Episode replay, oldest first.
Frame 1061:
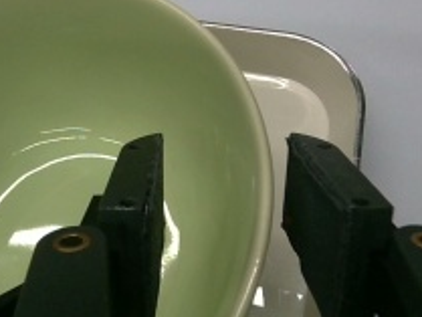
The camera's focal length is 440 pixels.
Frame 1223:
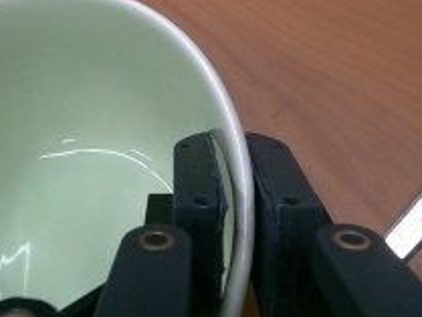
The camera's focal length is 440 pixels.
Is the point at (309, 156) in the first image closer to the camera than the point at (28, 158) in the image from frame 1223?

Yes

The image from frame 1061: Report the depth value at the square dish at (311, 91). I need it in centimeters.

17.0 centimetres

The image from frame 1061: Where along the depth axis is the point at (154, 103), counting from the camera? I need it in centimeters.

13.0 centimetres

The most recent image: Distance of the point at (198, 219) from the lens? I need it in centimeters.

7.5 centimetres

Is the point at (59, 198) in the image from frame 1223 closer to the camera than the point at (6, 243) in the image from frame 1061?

No

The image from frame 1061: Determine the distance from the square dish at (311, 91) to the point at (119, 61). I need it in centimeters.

7.8 centimetres

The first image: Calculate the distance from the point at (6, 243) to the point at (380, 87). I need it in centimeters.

14.5 centimetres

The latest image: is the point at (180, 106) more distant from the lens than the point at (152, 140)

No

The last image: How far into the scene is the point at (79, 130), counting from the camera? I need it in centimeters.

16.7 centimetres

